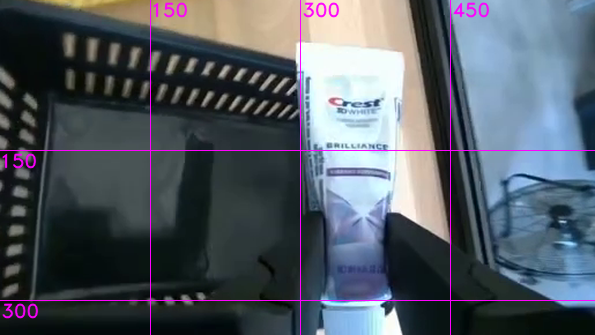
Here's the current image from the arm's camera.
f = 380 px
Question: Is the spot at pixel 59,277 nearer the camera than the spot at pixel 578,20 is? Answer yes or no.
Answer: Yes.

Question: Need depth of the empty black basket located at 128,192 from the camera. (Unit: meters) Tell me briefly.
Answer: About 0.17 m from the camera.

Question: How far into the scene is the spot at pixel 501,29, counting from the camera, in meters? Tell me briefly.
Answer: 1.87 m from the camera.

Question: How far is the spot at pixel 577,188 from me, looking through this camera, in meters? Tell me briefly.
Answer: Somewhere near 1.44 m.

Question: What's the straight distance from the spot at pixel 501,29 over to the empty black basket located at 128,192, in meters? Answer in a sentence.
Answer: My estimate is 2.17 m.

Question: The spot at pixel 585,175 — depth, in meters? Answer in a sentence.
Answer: The spot at pixel 585,175 sits about 2.04 m away.

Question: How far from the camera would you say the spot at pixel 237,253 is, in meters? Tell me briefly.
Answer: Estimated at 0.19 m.

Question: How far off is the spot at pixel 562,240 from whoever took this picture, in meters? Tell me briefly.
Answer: Approximately 1.27 m.

